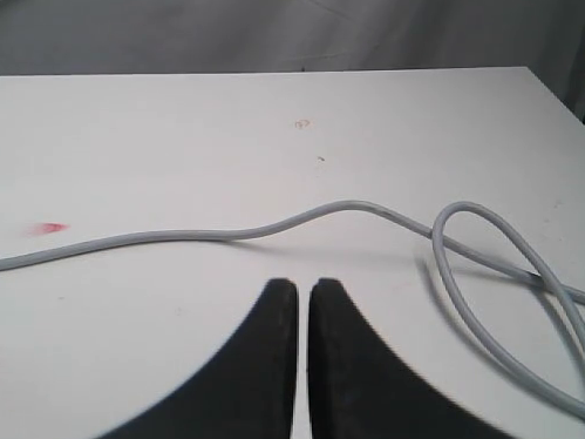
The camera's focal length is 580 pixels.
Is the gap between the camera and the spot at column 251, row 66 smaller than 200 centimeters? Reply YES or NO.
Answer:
YES
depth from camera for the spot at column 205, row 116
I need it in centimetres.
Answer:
56.7 centimeters
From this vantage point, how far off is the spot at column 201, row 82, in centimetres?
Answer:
63.2 centimeters
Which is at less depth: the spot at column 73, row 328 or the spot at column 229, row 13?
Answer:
The spot at column 73, row 328
